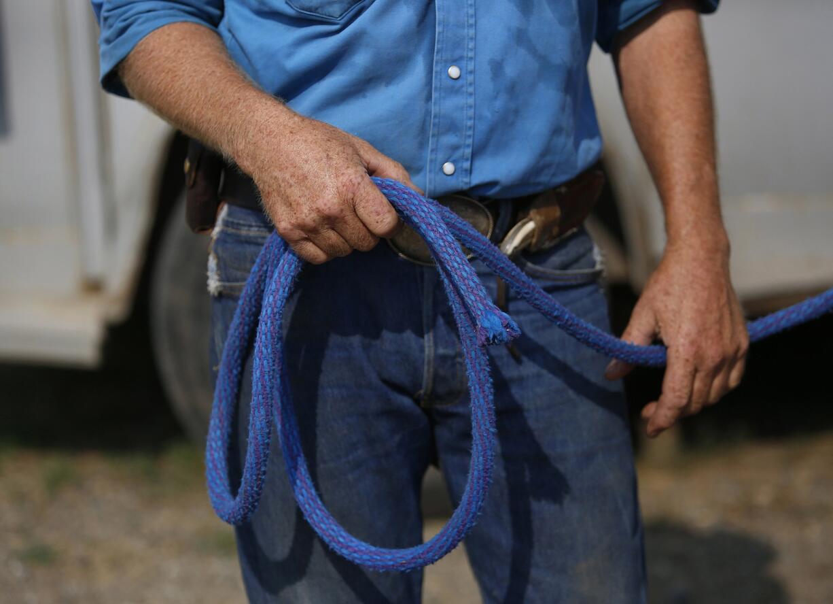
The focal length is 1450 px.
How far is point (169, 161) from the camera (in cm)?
256.5
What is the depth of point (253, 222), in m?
1.46
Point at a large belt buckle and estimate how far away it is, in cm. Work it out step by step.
Pixel: (459, 208)
Edges: (395, 252), (486, 209)
Apparent size = √((486 - 395)² + (252 - 209)²) = 101 px
Physical size ≈ 9.9 cm
Distance = focal length · physical size / apparent size = 1450 · 9.9 / 101 = 142.1 cm
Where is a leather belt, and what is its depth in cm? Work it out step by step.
Pixel: (482, 213)
Edges: (188, 190), (581, 220)
Apparent size = √((581 - 188)² + (220 - 190)²) = 394 px
Physical size ≈ 40.2 cm
Distance = focal length · physical size / apparent size = 1450 · 40.2 / 394 = 147.9 cm
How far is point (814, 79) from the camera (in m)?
2.46
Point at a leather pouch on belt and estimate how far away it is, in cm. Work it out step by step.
Pixel: (202, 186)
Edges: (201, 232), (202, 144)
Apparent size = √((202 - 201)² + (232 - 144)²) = 88 px
Physical size ≈ 9.0 cm
Distance = focal length · physical size / apparent size = 1450 · 9.0 / 88 = 148.3 cm
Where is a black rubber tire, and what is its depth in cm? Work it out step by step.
Pixel: (183, 323)
Edges: (181, 194), (191, 438)
Apparent size = √((191 - 181)² + (438 - 194)²) = 244 px
Physical size ≈ 43.3 cm
Distance = focal length · physical size / apparent size = 1450 · 43.3 / 244 = 257.3 cm
